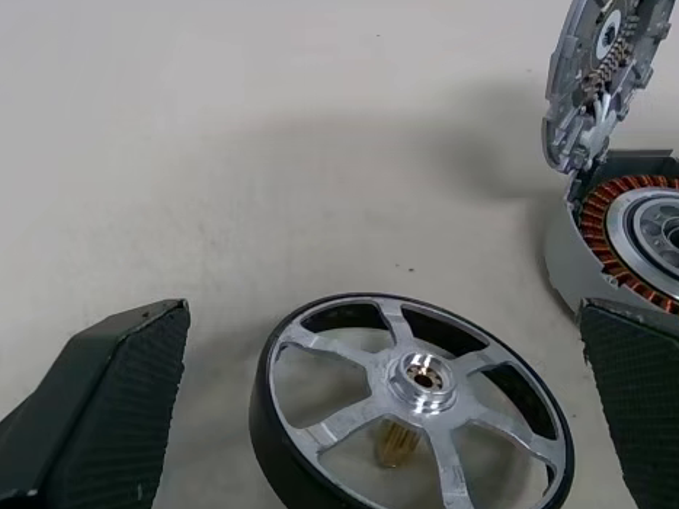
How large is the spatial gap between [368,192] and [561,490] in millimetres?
136

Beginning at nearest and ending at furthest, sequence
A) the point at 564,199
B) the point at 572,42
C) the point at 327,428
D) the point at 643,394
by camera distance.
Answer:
the point at 643,394, the point at 327,428, the point at 572,42, the point at 564,199

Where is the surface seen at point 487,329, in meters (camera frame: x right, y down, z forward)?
(0.049, 0.025, 0.191)

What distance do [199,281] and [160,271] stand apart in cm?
1.5

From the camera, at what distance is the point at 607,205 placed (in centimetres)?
21.1

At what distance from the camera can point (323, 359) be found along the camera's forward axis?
0.18 m

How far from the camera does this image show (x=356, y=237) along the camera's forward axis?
21.5 centimetres

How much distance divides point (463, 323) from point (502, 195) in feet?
0.27

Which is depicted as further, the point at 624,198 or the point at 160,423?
the point at 624,198

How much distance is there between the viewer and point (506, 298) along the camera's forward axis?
203 millimetres

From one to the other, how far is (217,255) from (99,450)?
14.3 centimetres

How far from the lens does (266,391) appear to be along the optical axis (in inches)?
5.37

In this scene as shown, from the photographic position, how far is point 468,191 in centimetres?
23.8

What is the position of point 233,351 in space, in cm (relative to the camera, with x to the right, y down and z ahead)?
(-3.3, 3.0, 17.7)

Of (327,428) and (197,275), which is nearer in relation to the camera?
(327,428)

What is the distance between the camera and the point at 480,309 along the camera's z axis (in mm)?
198

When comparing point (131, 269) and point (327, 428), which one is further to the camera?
point (131, 269)

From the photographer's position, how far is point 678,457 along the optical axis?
7.4 cm

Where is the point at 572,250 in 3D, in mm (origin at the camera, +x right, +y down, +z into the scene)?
(78, -1, 194)

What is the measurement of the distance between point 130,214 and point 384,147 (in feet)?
0.36

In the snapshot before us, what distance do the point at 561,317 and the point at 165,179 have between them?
0.16 meters

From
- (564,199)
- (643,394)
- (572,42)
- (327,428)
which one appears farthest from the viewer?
(564,199)

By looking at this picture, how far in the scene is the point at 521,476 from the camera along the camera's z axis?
0.15 m
